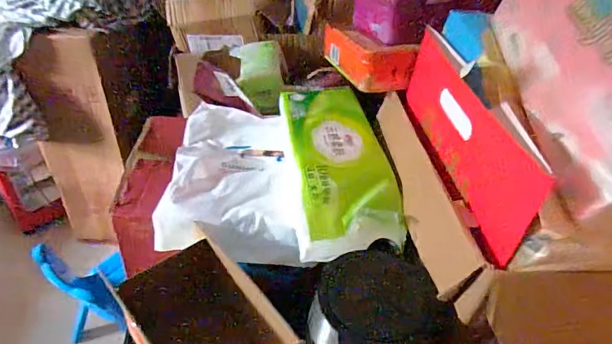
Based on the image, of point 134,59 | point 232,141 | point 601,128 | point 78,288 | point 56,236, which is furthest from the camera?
point 56,236

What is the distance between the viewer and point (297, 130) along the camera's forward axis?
672 mm

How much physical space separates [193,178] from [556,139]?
48.8cm

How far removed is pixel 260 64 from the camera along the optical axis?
32.19 inches

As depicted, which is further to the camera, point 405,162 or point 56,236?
point 56,236

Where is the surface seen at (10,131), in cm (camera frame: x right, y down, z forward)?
(-93.6, -12.9, 135.9)

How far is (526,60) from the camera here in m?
0.495

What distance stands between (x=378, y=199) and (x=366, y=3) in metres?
0.350

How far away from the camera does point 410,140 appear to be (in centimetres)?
60.1

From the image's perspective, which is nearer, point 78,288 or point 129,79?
point 78,288

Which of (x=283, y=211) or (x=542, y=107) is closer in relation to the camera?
(x=542, y=107)

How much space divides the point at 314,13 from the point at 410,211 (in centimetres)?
50.1

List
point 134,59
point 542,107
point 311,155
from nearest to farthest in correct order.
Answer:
point 542,107, point 311,155, point 134,59

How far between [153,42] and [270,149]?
0.883 m

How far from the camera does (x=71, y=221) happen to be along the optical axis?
1770 mm

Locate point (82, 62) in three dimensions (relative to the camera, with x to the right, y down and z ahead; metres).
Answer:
(-0.694, -0.339, 1.330)

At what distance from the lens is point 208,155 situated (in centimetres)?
76.0

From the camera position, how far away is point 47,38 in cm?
128.7

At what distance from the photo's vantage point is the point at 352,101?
748 millimetres

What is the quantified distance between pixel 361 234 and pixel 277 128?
0.325 metres

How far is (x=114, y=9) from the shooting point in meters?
1.327

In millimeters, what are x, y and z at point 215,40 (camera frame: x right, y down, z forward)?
(-201, -290, 947)

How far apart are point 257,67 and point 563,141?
1.792ft
